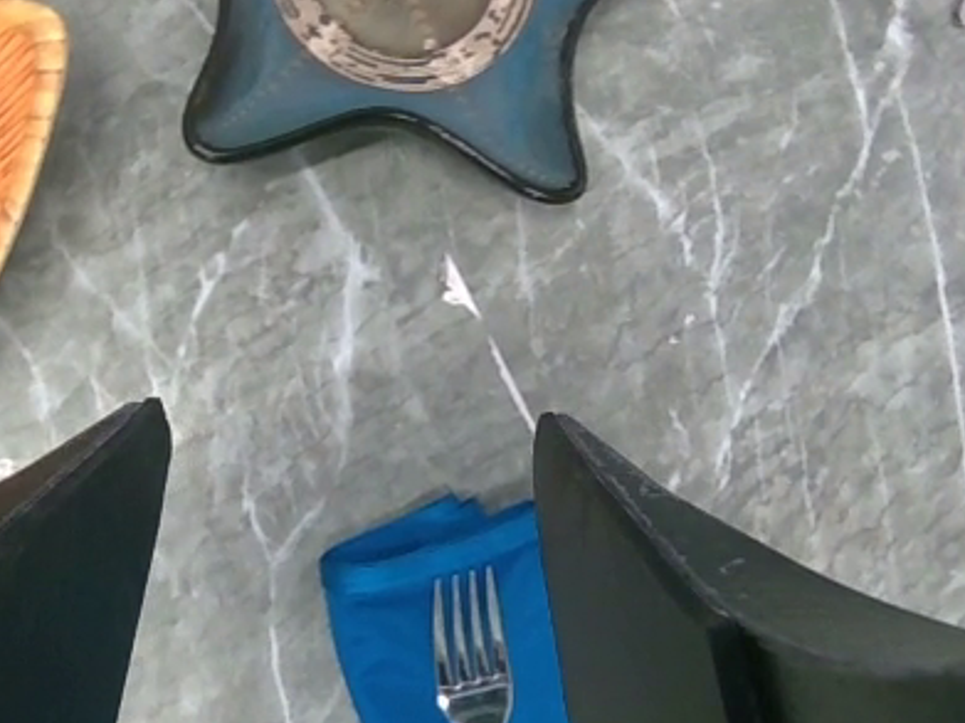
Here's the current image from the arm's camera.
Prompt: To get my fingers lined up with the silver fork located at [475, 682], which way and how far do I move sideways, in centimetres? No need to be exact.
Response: Should be 4 cm to the right.

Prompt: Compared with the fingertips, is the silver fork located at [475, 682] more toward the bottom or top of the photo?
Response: The silver fork located at [475, 682] is closer to the bottom edge than the fingertips.

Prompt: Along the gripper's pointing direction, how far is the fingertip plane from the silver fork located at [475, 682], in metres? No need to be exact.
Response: Roughly 0.04 m.

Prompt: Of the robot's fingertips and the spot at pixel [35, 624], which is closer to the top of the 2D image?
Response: The robot's fingertips are nearer the top of the 2D image than the spot at pixel [35, 624].

